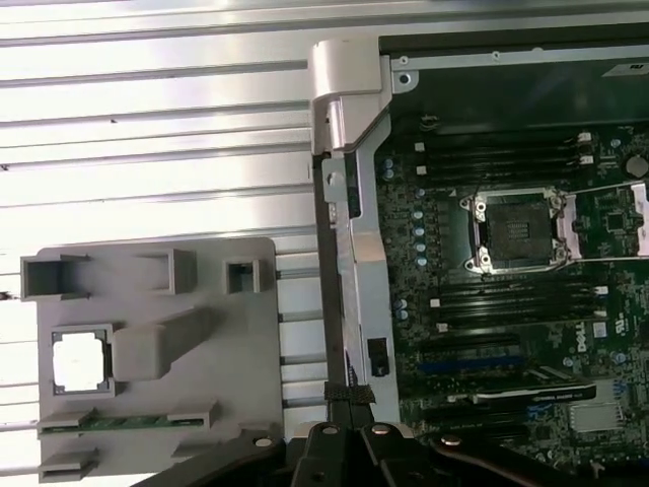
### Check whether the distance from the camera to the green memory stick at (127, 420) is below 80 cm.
yes

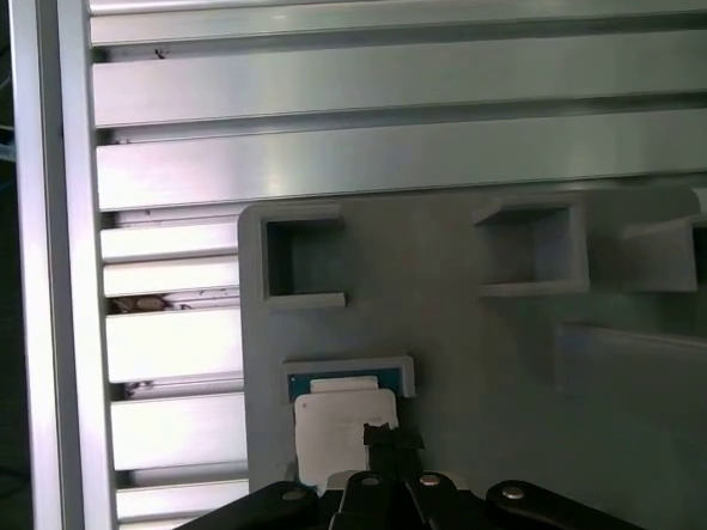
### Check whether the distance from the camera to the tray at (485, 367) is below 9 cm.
no

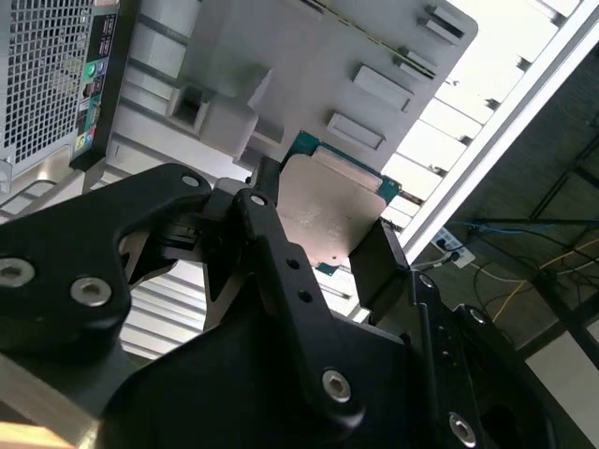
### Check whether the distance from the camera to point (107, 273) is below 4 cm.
no

